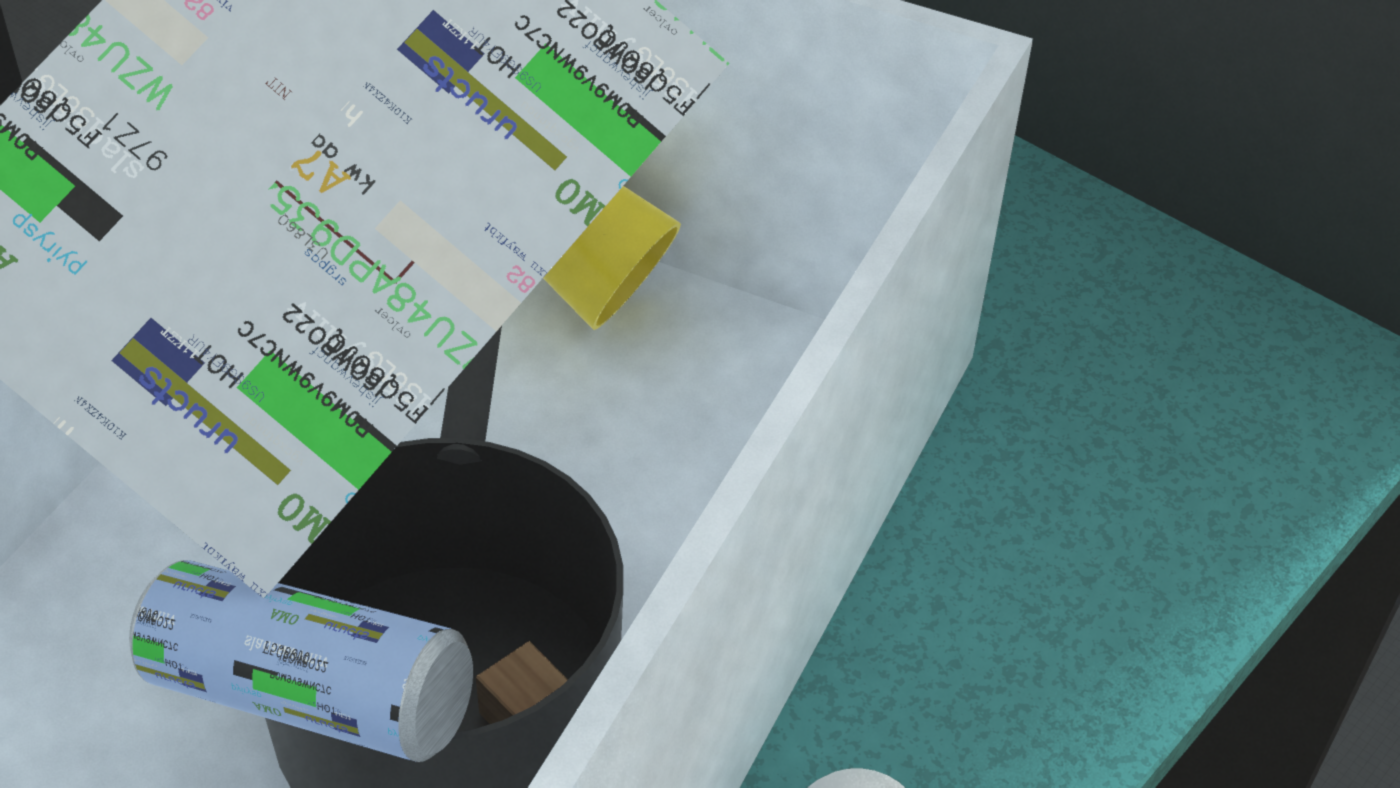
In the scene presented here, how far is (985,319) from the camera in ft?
3.585

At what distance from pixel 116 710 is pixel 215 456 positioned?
0.201 meters

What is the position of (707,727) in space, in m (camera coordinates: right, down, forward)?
(0.003, 0.137, 0.765)

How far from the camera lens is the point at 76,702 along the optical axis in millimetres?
887

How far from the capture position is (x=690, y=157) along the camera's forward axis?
1047 millimetres

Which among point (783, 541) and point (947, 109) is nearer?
point (783, 541)

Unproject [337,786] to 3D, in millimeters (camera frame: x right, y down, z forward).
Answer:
(-157, 170, 808)

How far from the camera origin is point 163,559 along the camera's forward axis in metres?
0.948

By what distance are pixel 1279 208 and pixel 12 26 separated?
6.792 feet

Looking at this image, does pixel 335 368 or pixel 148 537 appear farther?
pixel 148 537

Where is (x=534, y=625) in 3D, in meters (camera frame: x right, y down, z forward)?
(-0.082, 0.114, 0.921)

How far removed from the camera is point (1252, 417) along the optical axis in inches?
41.09

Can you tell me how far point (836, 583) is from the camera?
3.017ft

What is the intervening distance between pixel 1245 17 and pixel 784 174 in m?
0.276

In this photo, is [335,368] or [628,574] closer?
[335,368]

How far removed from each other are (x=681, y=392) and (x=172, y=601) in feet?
1.190

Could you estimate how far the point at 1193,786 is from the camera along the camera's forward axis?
57.43 inches

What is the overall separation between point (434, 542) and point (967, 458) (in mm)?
294

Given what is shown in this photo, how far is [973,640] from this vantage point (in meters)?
0.931

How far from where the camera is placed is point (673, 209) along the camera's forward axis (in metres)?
1.080

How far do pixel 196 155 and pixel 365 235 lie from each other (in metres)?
0.075
